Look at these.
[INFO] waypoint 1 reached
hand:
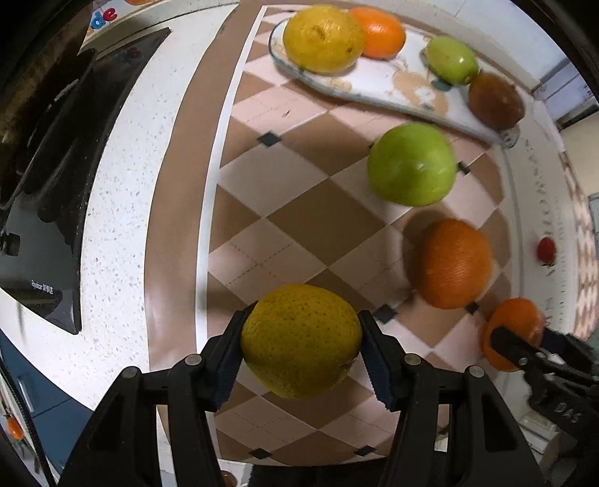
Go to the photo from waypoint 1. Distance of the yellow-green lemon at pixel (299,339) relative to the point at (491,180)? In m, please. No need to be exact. It comes to 0.22 metres.
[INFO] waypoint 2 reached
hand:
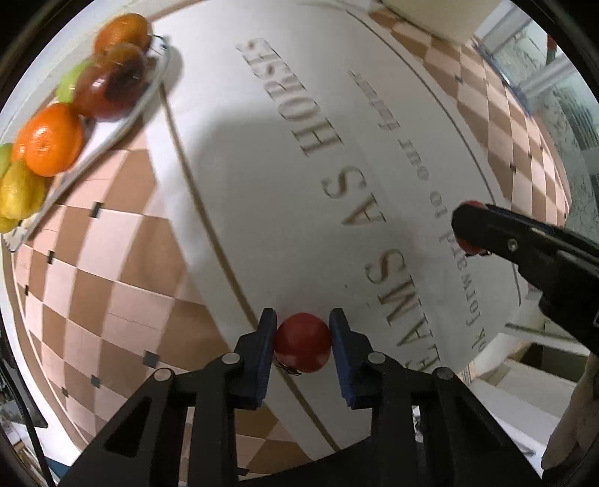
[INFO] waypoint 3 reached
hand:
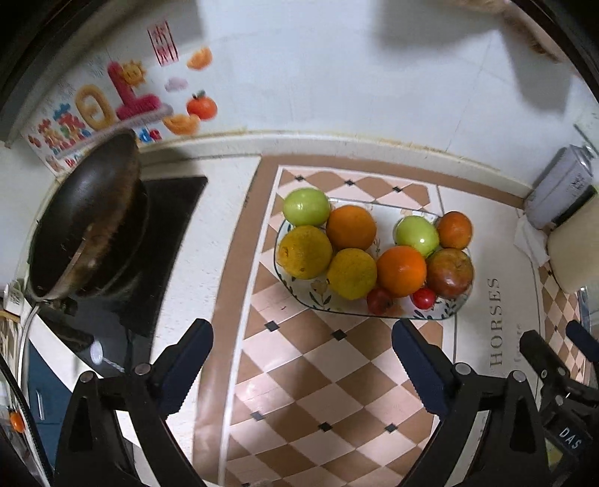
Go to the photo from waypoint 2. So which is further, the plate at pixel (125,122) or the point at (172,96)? It's the point at (172,96).
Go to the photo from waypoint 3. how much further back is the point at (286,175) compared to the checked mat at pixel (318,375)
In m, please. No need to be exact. It's 0.13 metres farther away.
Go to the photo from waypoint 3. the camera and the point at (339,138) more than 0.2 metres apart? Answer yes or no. Yes
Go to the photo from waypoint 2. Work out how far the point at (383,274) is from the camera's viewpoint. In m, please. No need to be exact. It's about 0.14 metres away.
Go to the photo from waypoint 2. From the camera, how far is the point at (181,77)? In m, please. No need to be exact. 0.13 metres or so.
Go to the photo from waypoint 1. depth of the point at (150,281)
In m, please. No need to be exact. About 0.13 metres.
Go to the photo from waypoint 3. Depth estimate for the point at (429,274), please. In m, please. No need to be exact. The point at (429,274) sits about 0.24 metres away.
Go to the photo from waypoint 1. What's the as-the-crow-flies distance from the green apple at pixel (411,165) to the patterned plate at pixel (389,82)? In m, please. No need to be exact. approx 0.11 metres
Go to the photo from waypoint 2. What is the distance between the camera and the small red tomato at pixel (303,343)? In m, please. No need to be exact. Looks like 0.10 metres.
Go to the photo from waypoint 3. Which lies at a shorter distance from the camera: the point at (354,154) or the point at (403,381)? The point at (403,381) is closer.
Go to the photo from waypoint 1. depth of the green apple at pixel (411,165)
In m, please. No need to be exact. About 0.10 metres from the camera.
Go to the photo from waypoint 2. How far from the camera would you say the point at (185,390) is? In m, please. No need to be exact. The point at (185,390) sits about 0.06 metres away.
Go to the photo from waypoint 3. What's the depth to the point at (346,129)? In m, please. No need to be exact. 0.34 metres from the camera.
